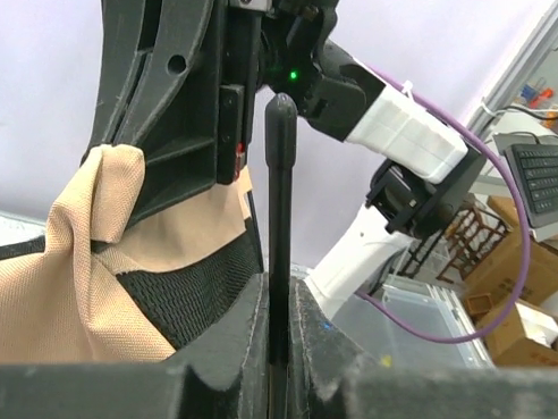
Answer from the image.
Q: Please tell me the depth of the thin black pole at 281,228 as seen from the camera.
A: About 120 mm.
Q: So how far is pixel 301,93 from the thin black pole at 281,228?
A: The distance is about 218 mm.
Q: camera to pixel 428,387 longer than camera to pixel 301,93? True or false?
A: false
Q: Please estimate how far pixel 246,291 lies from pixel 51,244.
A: Roughly 78 mm in a straight line.
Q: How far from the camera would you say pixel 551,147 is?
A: Looks like 879 mm.
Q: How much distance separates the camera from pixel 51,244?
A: 155 mm.
